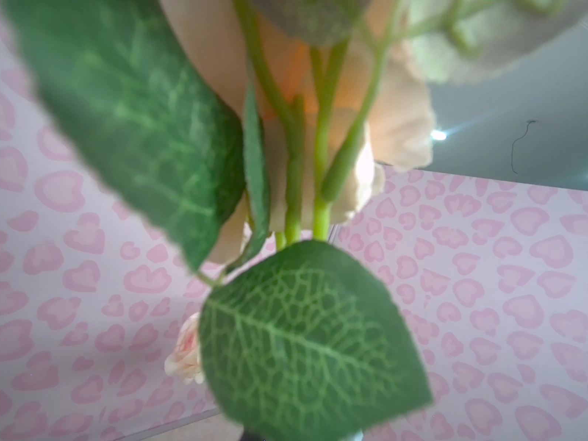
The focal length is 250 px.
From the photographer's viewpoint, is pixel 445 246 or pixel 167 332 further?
pixel 445 246

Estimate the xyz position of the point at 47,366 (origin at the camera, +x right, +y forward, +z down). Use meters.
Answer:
(-0.484, 0.466, 0.268)

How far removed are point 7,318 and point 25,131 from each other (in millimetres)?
303

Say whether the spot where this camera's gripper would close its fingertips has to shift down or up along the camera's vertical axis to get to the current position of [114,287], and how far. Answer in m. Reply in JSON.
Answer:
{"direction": "down", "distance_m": 0.084}

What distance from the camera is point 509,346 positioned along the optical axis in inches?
24.87

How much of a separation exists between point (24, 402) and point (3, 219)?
33.7 centimetres

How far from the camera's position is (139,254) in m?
0.542

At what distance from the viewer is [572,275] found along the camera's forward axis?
598mm

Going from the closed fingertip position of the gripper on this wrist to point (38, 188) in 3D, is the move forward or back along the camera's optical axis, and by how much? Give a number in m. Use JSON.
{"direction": "forward", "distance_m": 0.312}

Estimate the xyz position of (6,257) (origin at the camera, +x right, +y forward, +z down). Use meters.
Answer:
(-0.483, 0.395, 0.057)

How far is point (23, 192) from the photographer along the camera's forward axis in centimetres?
39.5

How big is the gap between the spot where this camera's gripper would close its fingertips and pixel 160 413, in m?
0.807

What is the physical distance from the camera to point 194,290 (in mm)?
654

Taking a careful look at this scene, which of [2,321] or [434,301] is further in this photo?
[434,301]

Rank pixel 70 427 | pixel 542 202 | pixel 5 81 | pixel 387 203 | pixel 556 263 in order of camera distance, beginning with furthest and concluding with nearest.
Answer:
pixel 387 203, pixel 542 202, pixel 556 263, pixel 70 427, pixel 5 81

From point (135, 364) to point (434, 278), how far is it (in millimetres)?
846

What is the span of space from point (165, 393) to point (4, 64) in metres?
0.732

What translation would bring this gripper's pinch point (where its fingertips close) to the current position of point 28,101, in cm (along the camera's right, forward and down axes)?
(-42.0, 28.4, -22.8)

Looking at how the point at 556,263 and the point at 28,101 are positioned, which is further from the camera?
the point at 556,263

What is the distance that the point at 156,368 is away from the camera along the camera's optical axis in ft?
2.059

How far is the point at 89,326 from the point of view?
50.2 cm

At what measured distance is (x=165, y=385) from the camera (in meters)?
0.655

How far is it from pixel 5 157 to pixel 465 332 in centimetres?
104.7

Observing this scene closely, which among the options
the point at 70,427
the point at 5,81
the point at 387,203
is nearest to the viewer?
the point at 5,81

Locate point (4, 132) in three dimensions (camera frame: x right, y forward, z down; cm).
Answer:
(-44.9, 36.7, -12.9)

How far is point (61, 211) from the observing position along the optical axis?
43.3 cm

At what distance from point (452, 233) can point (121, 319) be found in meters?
0.913
